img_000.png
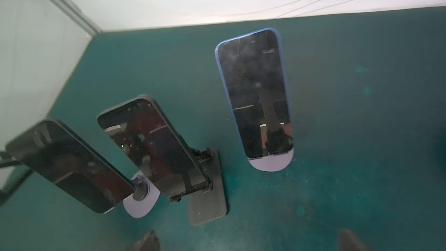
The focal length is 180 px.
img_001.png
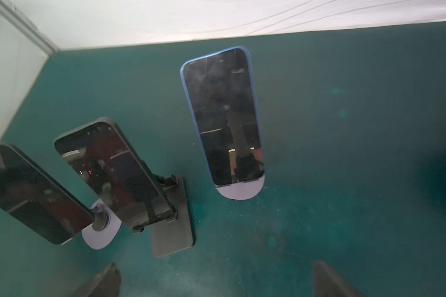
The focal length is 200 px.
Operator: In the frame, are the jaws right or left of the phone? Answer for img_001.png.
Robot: right
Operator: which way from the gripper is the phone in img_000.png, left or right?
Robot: left
